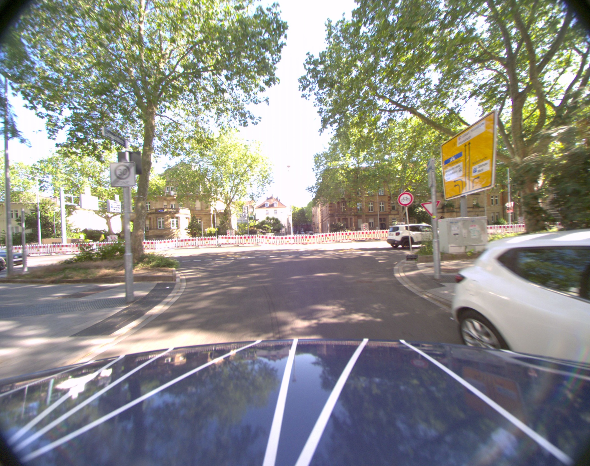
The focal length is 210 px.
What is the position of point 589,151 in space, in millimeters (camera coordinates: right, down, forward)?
(5373, -1538, 3793)

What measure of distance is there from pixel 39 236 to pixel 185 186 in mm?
35468

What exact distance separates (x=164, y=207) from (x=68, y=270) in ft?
138

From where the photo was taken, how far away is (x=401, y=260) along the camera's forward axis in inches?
407

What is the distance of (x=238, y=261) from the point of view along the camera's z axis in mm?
12715

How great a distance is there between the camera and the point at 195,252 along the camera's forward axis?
19.2m

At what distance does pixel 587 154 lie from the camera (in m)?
3.99

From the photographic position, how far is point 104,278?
7294mm

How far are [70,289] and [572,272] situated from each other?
10975 mm

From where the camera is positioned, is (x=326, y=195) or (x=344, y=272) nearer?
(x=344, y=272)

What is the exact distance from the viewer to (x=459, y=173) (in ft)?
33.7

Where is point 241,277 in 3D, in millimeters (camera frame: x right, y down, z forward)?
(-2110, 1641, 7972)

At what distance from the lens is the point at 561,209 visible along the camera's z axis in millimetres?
4552

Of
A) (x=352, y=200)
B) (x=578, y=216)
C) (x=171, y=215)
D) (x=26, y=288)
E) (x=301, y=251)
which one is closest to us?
(x=578, y=216)

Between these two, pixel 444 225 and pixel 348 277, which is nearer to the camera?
pixel 348 277

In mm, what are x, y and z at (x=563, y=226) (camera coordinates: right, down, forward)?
(6722, -211, 5212)

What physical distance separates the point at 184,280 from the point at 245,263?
12.2 ft

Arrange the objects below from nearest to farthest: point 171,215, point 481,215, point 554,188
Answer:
point 554,188
point 171,215
point 481,215

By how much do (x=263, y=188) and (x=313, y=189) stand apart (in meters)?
9.81

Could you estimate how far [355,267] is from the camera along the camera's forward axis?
900cm

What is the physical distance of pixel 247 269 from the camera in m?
9.61

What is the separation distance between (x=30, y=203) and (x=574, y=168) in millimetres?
62627
